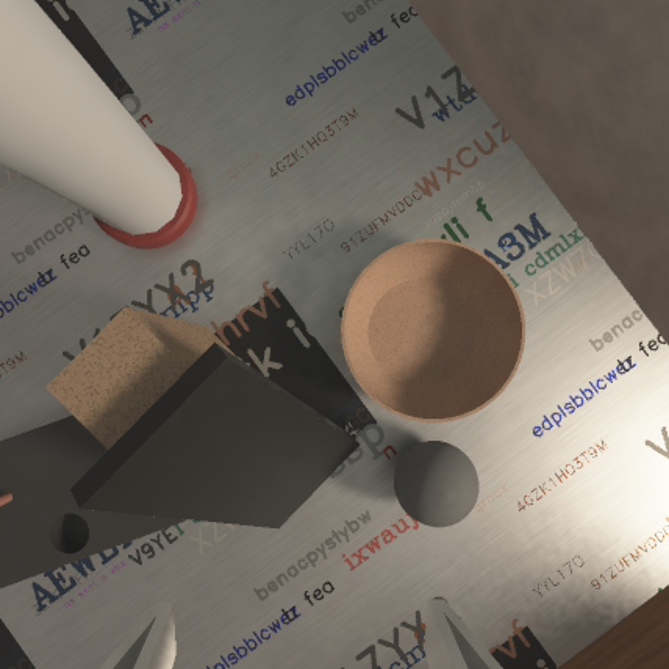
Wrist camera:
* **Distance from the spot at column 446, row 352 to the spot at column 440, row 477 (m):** 0.113 m
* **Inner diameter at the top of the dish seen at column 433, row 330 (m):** 0.139 m
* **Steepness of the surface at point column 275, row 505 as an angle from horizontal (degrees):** 61°
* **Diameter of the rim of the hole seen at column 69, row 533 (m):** 0.031 m
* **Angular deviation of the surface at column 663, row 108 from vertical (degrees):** 0°
